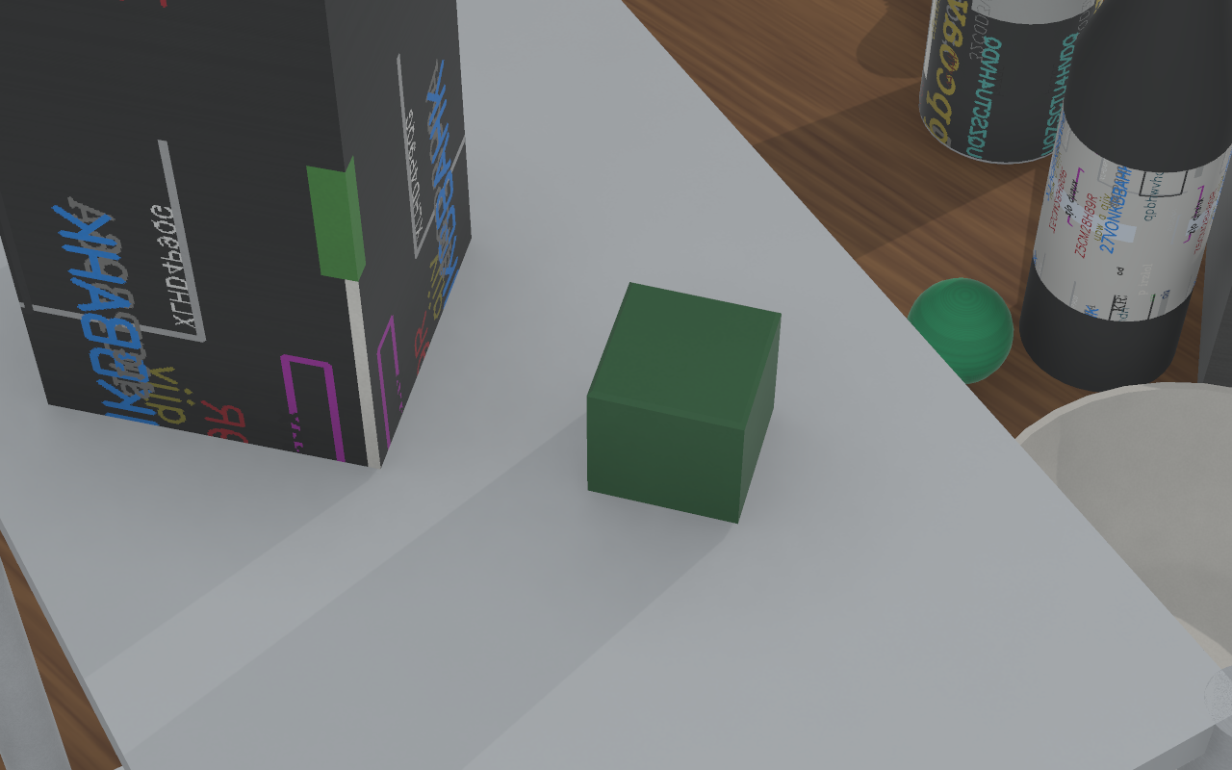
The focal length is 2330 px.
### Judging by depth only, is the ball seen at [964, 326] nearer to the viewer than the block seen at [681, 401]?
Nope

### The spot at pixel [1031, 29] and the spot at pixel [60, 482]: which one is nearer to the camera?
The spot at pixel [60, 482]

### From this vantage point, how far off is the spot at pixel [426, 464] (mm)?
499 millimetres

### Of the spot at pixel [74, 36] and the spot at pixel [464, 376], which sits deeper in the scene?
The spot at pixel [464, 376]

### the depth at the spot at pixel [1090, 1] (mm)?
898 millimetres

